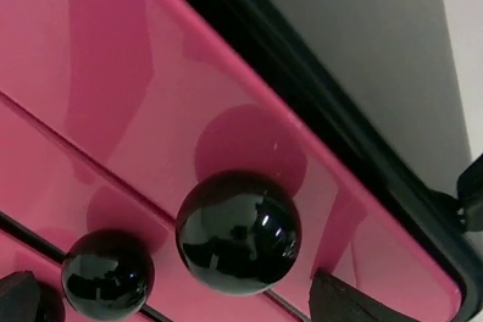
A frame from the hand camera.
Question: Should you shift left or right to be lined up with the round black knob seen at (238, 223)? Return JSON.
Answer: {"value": "right"}

